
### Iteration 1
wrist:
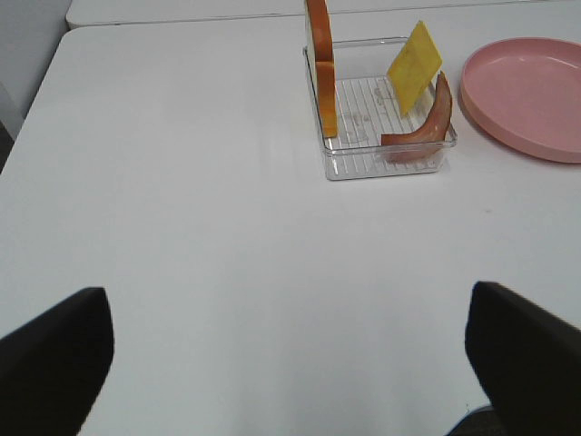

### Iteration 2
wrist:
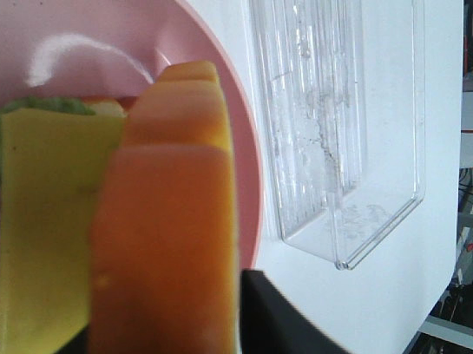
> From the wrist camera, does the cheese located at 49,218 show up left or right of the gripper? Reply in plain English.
To line up with the cheese located at 49,218, the gripper must shift left.
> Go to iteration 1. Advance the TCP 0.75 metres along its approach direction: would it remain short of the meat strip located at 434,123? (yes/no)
No
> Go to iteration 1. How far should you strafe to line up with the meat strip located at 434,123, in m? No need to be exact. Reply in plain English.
The left/right gap between the gripper fingers and the meat strip located at 434,123 measures 0.16 metres right.
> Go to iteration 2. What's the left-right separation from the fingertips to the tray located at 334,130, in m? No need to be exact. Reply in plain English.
To be in line with the tray located at 334,130, the fingertips should slide 0.11 metres right.
